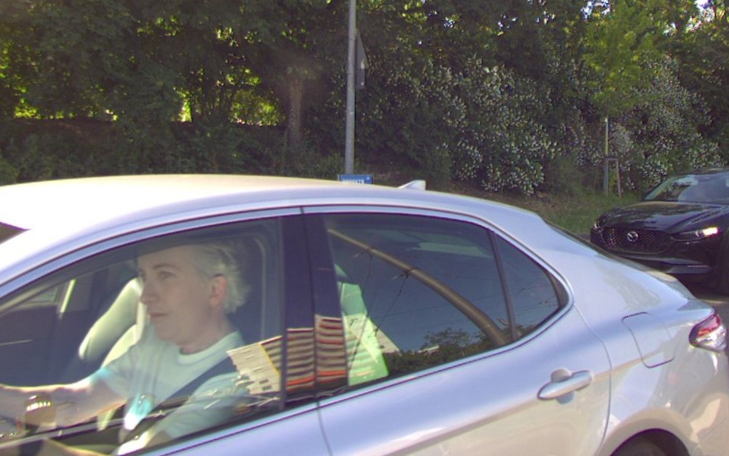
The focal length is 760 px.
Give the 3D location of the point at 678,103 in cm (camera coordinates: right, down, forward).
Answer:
(1100, -419, 2653)

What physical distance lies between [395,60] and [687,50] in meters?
15.7

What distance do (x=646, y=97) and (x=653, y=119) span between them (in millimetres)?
4192

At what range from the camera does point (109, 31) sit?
11917 mm

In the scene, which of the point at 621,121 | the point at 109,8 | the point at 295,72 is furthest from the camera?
the point at 621,121

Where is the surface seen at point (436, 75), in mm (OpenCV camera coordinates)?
(1911, -3875, 19874)

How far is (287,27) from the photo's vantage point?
15.8 meters

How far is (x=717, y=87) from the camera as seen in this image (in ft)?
97.1

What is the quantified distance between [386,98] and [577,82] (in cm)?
875

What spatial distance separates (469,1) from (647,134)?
1445cm

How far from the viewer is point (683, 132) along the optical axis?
27.0m

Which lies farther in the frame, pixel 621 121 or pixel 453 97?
pixel 621 121

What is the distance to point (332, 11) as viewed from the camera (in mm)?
15009

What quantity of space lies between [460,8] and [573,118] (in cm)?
1148

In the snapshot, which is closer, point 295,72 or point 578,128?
point 295,72

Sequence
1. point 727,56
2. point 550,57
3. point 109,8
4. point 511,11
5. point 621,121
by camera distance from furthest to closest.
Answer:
point 727,56 → point 621,121 → point 550,57 → point 511,11 → point 109,8

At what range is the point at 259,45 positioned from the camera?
15.9 metres

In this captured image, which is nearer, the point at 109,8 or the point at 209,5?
the point at 109,8

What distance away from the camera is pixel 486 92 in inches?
843

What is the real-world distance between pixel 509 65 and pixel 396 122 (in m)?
8.57

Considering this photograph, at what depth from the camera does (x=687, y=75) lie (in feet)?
96.4

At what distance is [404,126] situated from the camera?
63.8 feet

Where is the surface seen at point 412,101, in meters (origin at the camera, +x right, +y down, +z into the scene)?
(1.30, -3.24, 20.07)
